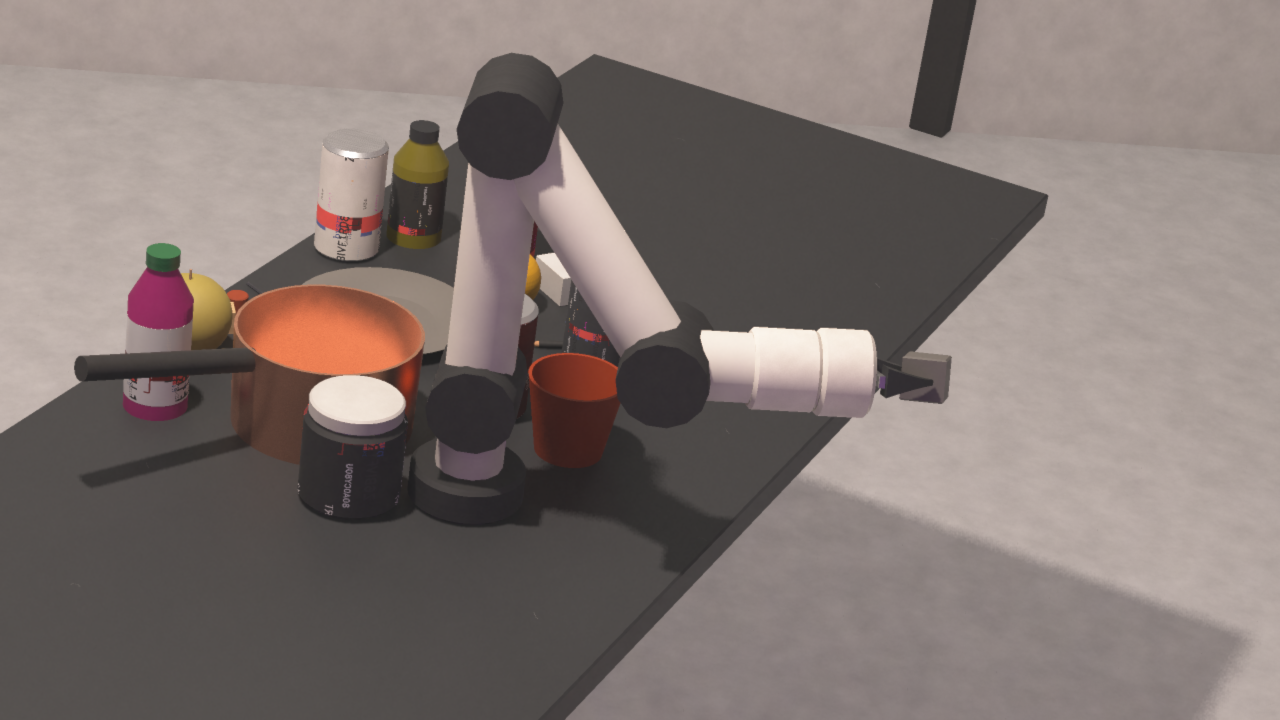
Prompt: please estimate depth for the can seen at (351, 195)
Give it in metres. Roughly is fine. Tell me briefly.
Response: Looks like 2.8 m.

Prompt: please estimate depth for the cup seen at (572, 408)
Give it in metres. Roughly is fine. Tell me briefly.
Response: Looks like 2.5 m.

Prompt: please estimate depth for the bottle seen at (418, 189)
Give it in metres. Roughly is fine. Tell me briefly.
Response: Looks like 2.8 m.

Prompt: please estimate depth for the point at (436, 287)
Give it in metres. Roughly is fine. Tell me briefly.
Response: Looks like 2.8 m.

